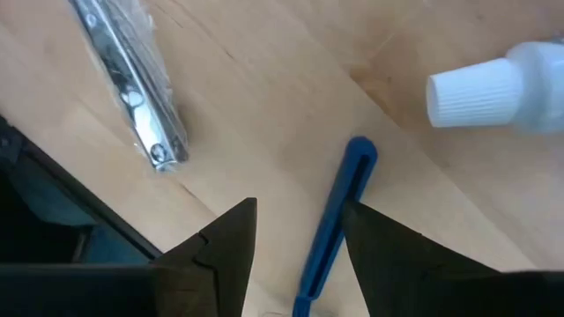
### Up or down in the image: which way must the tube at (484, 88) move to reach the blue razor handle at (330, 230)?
Down.

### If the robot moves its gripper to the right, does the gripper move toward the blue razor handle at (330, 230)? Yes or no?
Yes.

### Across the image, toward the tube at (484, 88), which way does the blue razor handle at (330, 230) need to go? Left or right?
Right.

